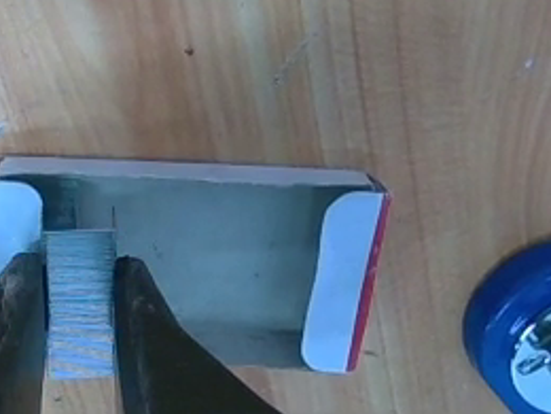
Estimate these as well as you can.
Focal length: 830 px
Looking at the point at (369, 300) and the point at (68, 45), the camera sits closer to the point at (68, 45).
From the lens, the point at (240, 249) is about 0.15 meters away.
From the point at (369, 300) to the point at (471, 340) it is 0.03 meters.
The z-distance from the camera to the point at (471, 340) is 0.17 meters.
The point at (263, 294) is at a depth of 0.16 meters.
